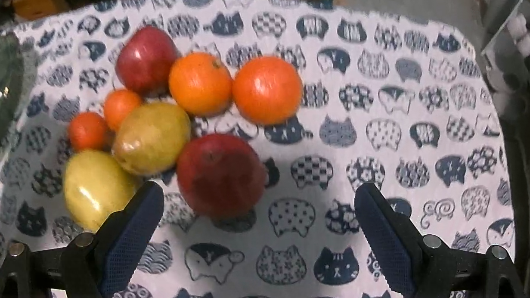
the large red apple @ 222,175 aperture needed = 2.7 in
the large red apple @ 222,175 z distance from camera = 7.3 in
